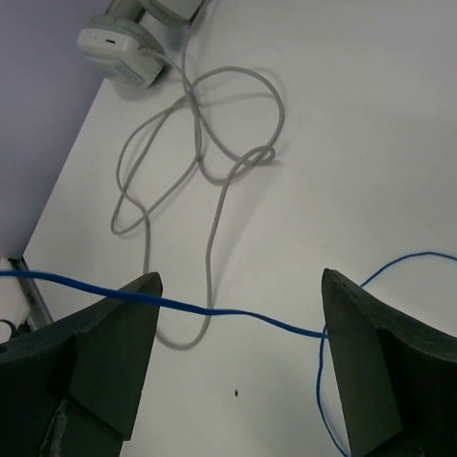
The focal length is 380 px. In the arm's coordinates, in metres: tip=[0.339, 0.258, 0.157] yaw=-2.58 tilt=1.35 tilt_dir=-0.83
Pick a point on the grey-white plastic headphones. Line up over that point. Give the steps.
Grey-white plastic headphones: pixel (124, 43)
Where the gripper would land: (370, 323)
Gap right in the picture ≈ -0.200 m
Gap up in the picture ≈ 0.316 m
Picture right, in the arm's axes = (cos(yaw), sin(yaw)) = (cos(-2.58), sin(-2.58)) = (-0.846, -0.533)
Picture up, in the arm's axes = (-sin(yaw), cos(yaw)) = (0.533, -0.846)
Move = gap right × picture right + gap up × picture up = -0.200 × (-0.846, -0.533) + 0.316 × (0.533, -0.846) = (0.338, -0.161) m
Goal = tip + move = (0.339, 0.258) + (0.338, -0.161) = (0.677, 0.097) m
Distance to move = √(0.338² + (-0.161)²) = 0.374 m
Lined up already (within 0.02 m)? 0.374 ≥ 0.02, so no
